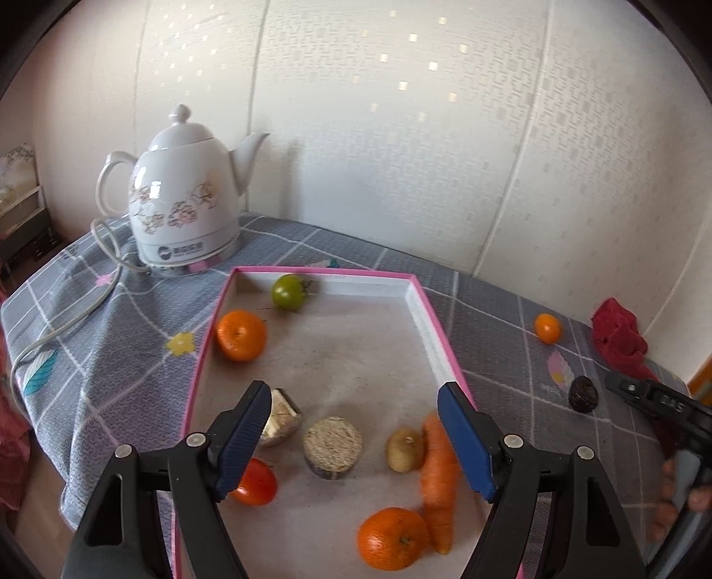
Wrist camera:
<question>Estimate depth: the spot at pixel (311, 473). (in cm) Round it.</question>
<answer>15 cm</answer>
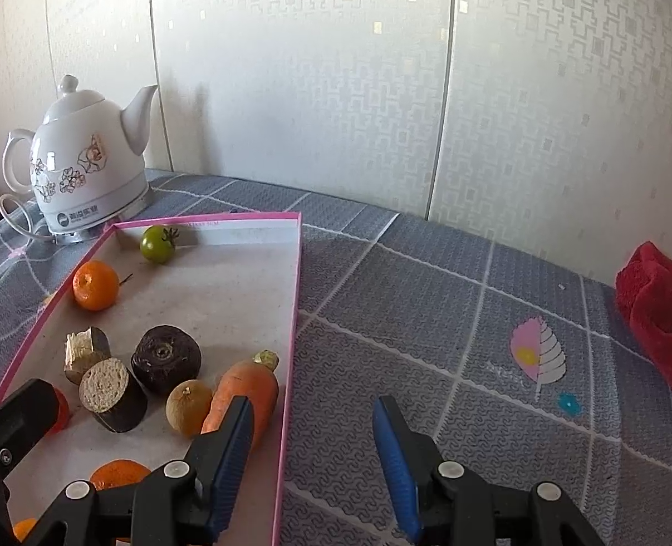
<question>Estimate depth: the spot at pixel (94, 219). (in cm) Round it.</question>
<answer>31 cm</answer>
